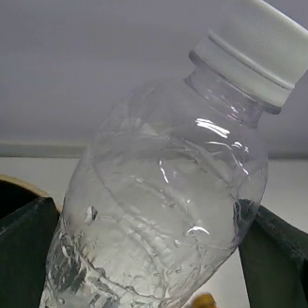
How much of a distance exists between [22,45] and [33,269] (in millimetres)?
474

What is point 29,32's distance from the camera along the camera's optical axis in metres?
0.51

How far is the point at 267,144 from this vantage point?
2.989ft

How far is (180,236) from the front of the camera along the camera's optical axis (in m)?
0.12

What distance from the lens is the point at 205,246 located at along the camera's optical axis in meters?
0.12

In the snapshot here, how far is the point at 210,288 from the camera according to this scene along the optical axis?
2.162ft

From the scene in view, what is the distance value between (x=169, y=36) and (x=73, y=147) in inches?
12.05

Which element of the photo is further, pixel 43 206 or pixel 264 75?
pixel 43 206

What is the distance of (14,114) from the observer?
0.64 meters

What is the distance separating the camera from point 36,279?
0.406ft

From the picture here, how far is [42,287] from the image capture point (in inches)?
5.06

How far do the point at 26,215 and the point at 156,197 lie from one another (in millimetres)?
43

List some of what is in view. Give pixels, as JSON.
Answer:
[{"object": "clear crinkled plastic bottle", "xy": [157, 245]}]

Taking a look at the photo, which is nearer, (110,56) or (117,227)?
(117,227)

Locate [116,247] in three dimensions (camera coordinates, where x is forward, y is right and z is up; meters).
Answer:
(0.122, -0.013, -0.031)

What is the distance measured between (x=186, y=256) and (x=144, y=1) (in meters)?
0.46

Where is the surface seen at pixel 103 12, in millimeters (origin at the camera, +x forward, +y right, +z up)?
(511, -69, 194)

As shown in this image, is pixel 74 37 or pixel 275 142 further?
pixel 275 142
